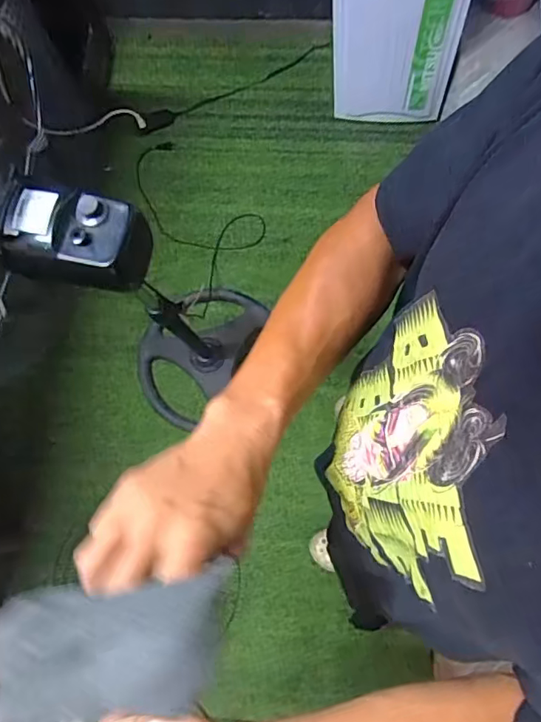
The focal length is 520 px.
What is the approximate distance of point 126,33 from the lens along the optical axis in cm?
163.7

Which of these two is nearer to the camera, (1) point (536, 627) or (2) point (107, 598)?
(1) point (536, 627)

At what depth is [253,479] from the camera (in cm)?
32.4

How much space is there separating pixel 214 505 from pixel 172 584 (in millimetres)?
47

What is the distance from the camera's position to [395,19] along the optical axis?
115.6cm

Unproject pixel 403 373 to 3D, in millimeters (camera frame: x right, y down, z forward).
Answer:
(84, 9, 318)

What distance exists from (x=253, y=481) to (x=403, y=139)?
143.4 centimetres

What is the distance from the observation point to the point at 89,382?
4.756ft

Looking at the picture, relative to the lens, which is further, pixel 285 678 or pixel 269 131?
pixel 269 131

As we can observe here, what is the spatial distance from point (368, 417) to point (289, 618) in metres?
1.10

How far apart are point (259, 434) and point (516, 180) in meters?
0.21

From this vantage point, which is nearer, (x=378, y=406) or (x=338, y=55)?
(x=378, y=406)

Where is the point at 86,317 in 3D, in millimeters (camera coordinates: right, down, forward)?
(-490, -111, 1445)

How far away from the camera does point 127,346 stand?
4.832 feet

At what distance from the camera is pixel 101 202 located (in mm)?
613

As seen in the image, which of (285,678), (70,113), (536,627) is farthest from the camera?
(70,113)

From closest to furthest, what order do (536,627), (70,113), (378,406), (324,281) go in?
1. (536,627)
2. (378,406)
3. (324,281)
4. (70,113)

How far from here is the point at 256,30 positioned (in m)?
1.62

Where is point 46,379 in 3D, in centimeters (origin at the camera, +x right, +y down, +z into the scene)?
(-58.8, 5.6, 142.1)

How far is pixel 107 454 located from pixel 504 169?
1327mm

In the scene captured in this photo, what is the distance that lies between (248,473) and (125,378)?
120.8cm

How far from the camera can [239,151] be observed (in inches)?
62.03

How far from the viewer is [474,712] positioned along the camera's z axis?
0.30 m
